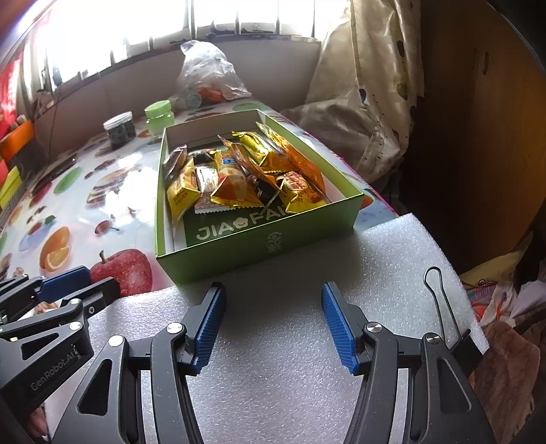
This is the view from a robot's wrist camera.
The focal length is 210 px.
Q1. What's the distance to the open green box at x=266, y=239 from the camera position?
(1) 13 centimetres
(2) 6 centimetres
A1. 1

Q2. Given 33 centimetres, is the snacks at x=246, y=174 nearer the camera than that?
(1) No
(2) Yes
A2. 2

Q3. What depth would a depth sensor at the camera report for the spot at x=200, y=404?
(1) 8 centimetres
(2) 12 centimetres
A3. 1

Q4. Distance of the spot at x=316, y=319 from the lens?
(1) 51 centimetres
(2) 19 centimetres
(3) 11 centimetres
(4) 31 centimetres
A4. 3

